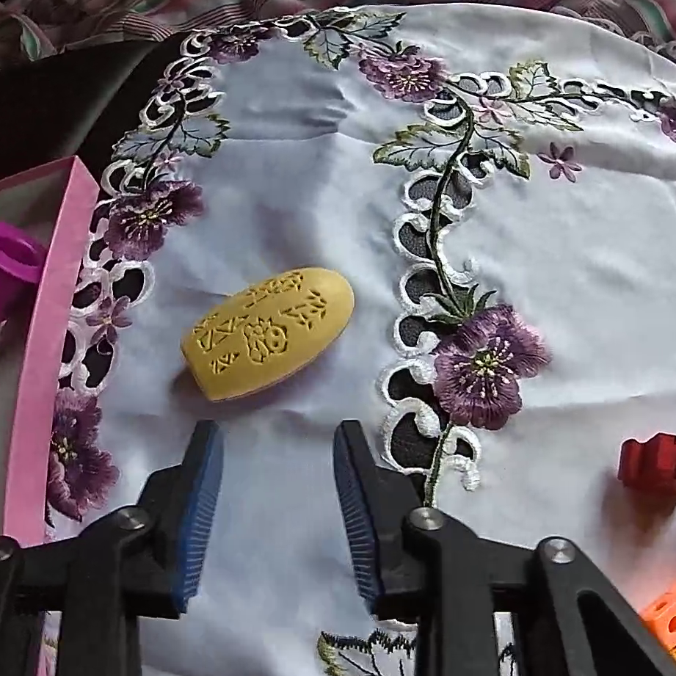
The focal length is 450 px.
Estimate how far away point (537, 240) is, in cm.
20.3
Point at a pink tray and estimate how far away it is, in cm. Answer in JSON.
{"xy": [34, 387], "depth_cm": 17.6}
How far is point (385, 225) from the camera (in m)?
0.22
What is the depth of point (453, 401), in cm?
17.3
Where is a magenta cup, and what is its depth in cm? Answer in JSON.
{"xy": [5, 269], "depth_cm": 18.8}
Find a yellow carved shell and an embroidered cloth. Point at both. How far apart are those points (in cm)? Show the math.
Yellow carved shell: pixel (269, 332), depth ≈ 17.2 cm
Embroidered cloth: pixel (618, 255), depth ≈ 19.1 cm
Gap in the image plane ≈ 19.0 cm
Depth gap = 19.1 - 17.2 = 1.9 cm
Straight-line distance = √(gap in the image plane² + depth gap²) = √(19.0² + 1.9²) = 19.1 cm
